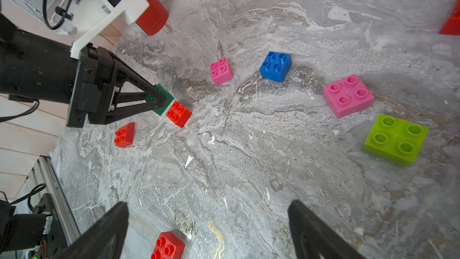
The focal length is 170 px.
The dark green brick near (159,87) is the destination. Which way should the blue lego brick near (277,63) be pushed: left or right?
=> left
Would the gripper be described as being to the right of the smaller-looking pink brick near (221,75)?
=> no
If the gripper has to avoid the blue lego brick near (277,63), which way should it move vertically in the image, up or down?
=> down
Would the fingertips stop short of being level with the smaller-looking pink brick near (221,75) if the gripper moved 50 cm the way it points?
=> no
